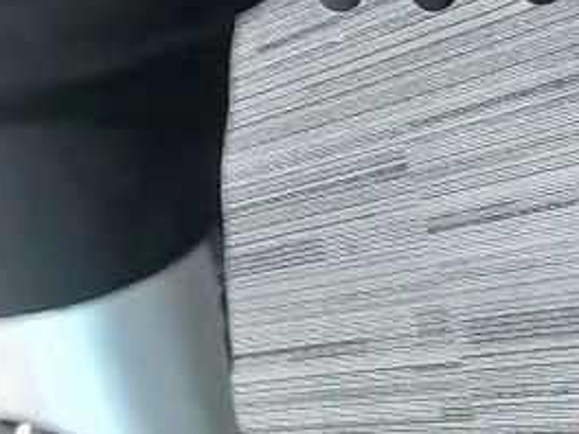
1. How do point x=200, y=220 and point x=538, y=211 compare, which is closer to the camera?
That's point x=200, y=220.
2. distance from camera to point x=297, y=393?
That's 34.4 in.
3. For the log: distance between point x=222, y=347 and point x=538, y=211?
~24.2 in
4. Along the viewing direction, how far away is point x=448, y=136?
It's about 27.2 in away.
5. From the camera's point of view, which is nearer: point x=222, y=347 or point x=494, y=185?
I'd say point x=222, y=347.
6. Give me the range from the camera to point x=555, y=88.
That's 24.1 in.
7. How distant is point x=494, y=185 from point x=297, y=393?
Approximately 15.1 in.
